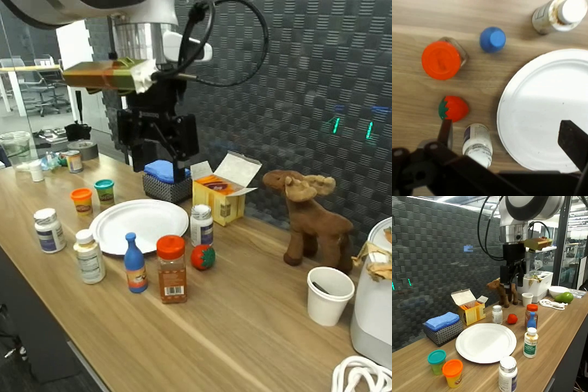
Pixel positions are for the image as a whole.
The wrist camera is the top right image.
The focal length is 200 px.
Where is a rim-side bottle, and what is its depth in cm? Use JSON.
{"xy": [479, 142], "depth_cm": 29.3}
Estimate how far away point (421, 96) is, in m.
0.35
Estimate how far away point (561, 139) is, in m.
0.16
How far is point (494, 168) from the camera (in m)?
0.38
